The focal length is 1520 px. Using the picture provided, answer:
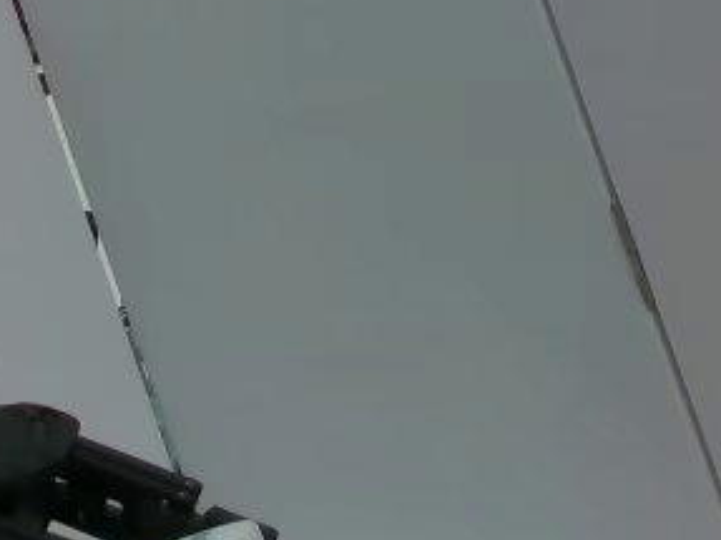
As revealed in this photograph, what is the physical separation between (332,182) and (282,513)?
0.221 metres

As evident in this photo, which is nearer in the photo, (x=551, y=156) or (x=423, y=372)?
(x=551, y=156)

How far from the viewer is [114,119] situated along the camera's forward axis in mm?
910

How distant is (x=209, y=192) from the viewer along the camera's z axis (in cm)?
85.6

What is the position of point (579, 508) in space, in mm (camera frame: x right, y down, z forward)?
(100, 109, 709)

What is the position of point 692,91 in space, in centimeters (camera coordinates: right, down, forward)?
(13.0, -7.0, 59.9)

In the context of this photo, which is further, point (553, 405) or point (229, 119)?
point (229, 119)

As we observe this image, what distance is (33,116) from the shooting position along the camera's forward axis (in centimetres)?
95.0

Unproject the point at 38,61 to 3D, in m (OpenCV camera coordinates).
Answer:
(-0.204, -0.132, 0.956)

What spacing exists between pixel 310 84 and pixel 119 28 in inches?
6.63

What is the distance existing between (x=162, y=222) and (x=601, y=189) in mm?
337

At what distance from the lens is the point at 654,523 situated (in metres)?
0.677

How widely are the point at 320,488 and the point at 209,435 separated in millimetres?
101

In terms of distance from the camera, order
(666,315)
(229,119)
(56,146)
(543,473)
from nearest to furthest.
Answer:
(666,315)
(543,473)
(229,119)
(56,146)

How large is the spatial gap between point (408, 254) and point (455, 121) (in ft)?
0.264

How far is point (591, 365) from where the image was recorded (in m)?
0.678

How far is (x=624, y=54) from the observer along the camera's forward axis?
618mm

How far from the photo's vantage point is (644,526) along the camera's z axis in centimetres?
68.2

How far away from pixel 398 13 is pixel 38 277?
33.7 centimetres

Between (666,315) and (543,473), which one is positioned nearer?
(666,315)

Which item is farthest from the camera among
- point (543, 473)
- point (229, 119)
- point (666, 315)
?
point (229, 119)

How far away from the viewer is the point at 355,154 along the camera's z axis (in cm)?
75.4

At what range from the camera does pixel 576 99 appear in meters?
0.642
